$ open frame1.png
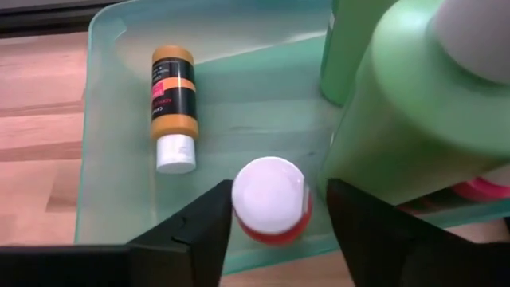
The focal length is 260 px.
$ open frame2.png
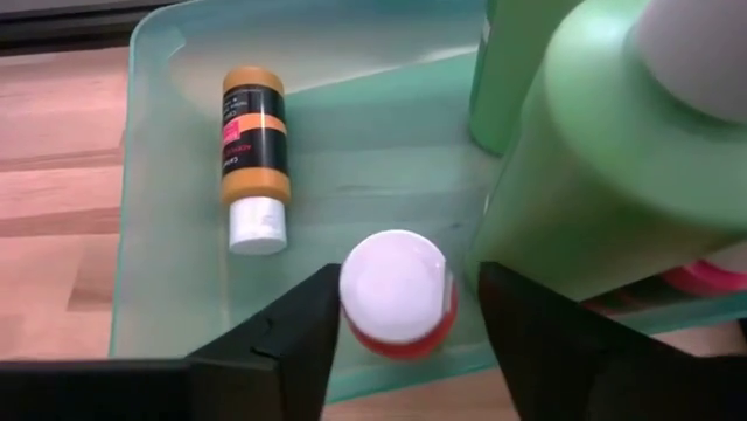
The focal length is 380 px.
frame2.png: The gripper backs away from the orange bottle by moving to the right.
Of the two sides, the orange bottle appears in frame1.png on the left.
